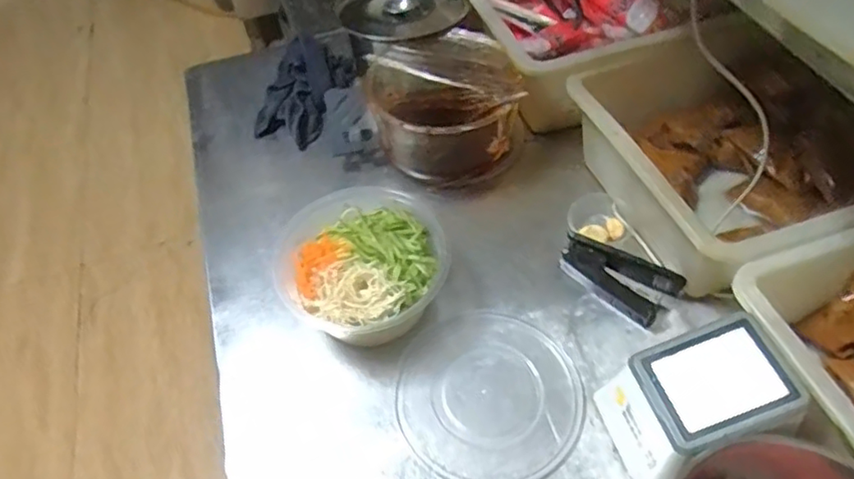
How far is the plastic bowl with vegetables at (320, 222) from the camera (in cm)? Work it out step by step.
Edge pixels: (272, 266), (449, 266)
True span ≈ 17.5 cm
Span in pixels = 449 - 272 = 177 px
Focal length ≈ 620 px
Distance from the camera = focal length · true span / span in pixels = 620 · 17.5 / 177 = 61.3 cm
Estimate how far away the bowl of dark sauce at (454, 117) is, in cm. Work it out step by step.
Edge pixels: (363, 93), (527, 93)
True span ≈ 19.2 cm
Span in pixels = 527 - 363 = 164 px
Distance from the camera = focal length · true span / span in pixels = 620 · 19.2 / 164 = 72.6 cm
